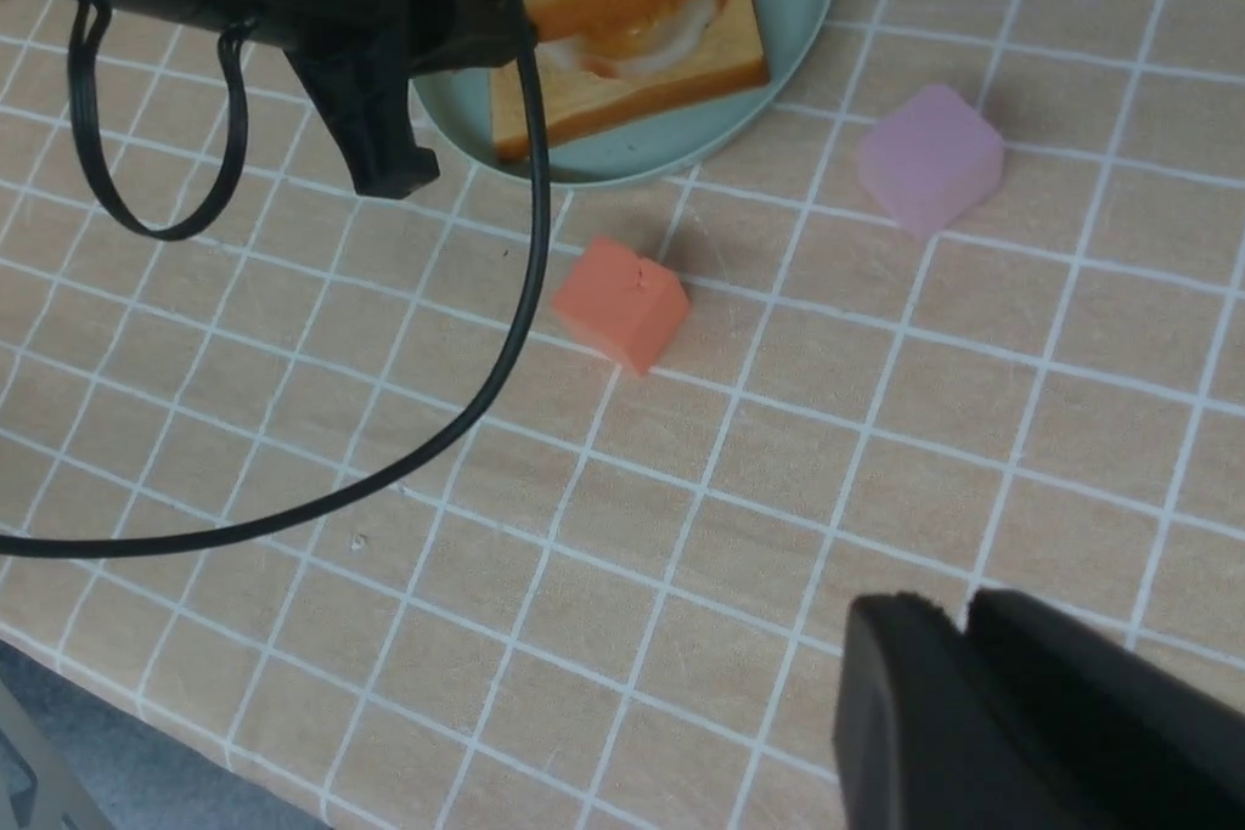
<question>which direction does the orange cube at pixel 620,303 need to be dragged to reach the pink cube at pixel 929,153, right or left?</question>
<answer>Right</answer>
<question>Does the orange cube at pixel 620,303 come in narrower than 8 centimetres?</question>
<answer>Yes</answer>
<question>In the camera image, is the orange cube at pixel 620,303 up or down from the pink cube at pixel 929,153?</question>
<answer>Down</answer>
